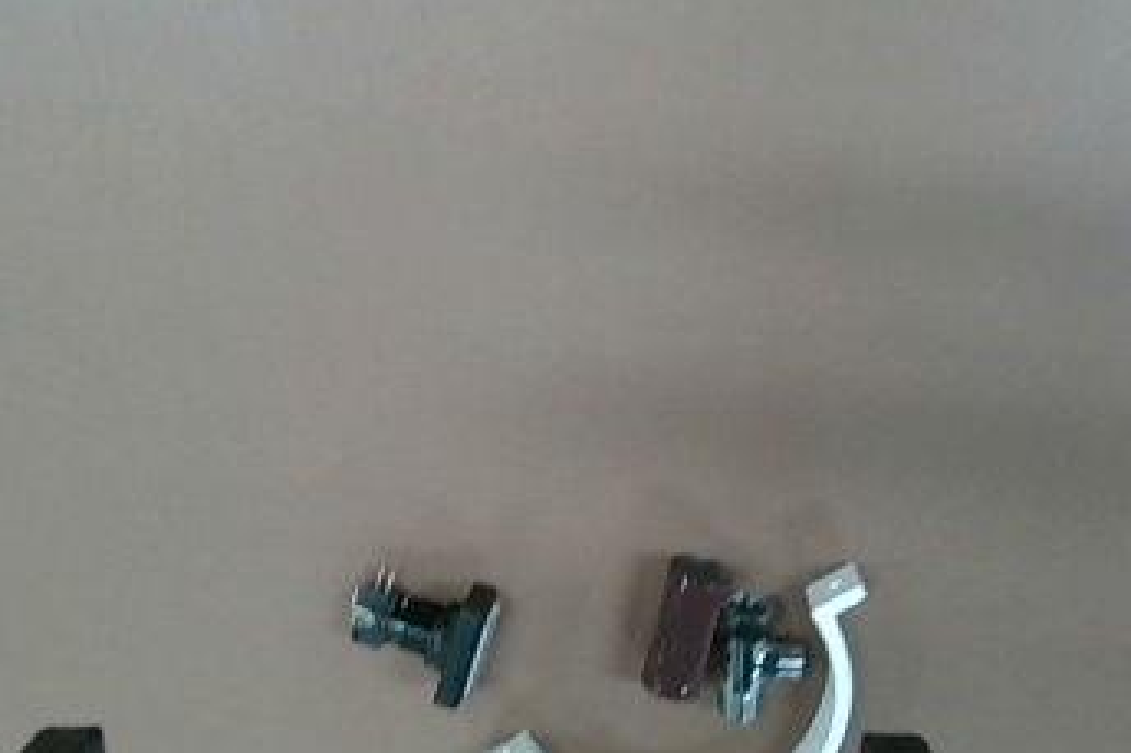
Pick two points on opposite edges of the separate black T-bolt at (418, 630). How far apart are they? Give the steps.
True span ≈ 6.2 cm
Opposite edges: (352, 608), (480, 651)
Span in the image = sqrt((480 - 352)^2 + (651 - 608)^2) = 135 px
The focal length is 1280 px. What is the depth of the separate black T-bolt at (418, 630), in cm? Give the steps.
Depth = focal length * true span / span in the image = 1280 * 6.2 / 135 = 58.8 cm
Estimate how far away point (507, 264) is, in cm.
56.2
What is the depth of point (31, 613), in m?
0.60
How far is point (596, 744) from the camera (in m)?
0.62
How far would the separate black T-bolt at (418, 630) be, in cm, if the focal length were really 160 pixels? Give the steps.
Depth = focal length * true span / span in the image = 160 * 6.2 / 135 = 7.3 cm
